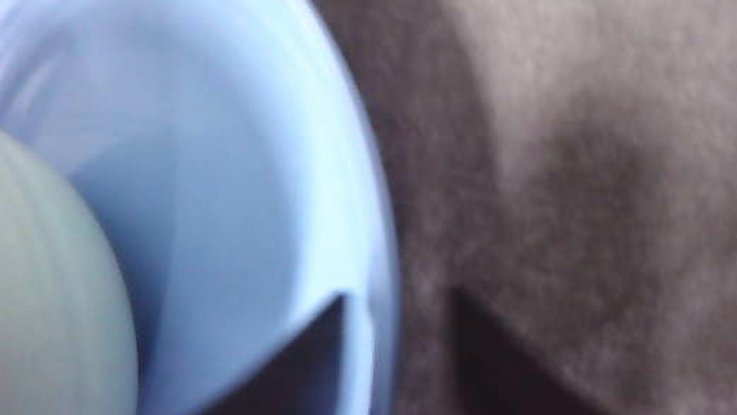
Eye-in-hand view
Tell me the along-axis distance from the gripper's tips to the blue plate at x=119, y=24. I need it in inches. Round it.
Answer: 3 inches
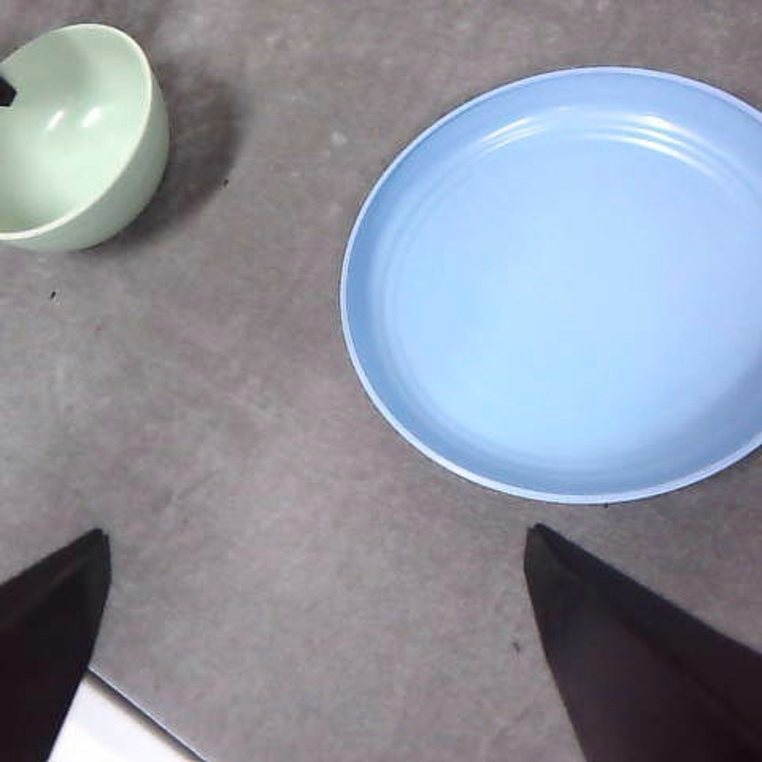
Tell me the along-axis distance from the gripper's tips to the blue plate at x=578, y=284. I need it in inches. Round it.
Answer: 8 inches
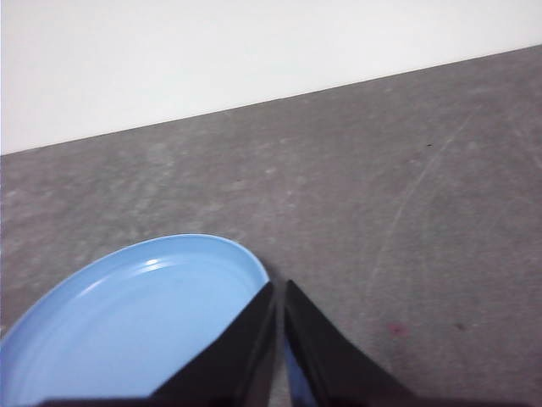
Tell me the along-axis distance from the gripper's tips to the blue plate at x=130, y=318. I need it in inches. Round it.
Answer: 6 inches
